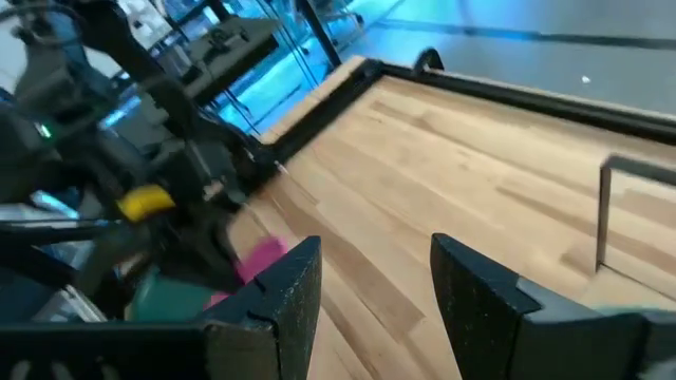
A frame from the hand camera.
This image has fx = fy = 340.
As for point <147, 139> and point <33, 135>, the farther away is point <147, 139>.
In this image, the depth of point <430, 212> is roughly 473 mm.
Of the two, point <276, 93> and point <525, 107>, the one nearest the camera is point <525, 107>.
Point <45, 18> appears at a camera distance of 341 mm.
By my estimate, point <378, 186> is 556 mm from the camera.
Going straight from point <525, 107> to point <276, 93> covers 2989 mm.
distance from point <430, 212> to point <45, 18> is roughly 482 mm
